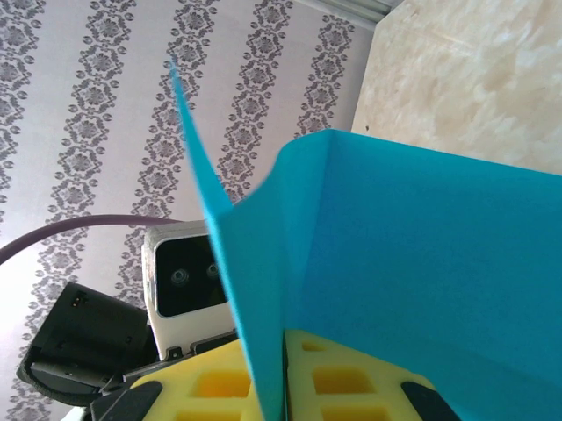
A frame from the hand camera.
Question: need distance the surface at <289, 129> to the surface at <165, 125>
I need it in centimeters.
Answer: 23.3 centimeters.

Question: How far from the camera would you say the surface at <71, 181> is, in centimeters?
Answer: 60.9 centimeters.

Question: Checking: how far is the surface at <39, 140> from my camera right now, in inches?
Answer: 23.3 inches.

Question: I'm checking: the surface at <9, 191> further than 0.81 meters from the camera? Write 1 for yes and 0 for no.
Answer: 0

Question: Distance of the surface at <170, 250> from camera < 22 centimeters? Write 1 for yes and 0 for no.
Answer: 1

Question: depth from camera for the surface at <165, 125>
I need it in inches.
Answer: 24.9 inches.

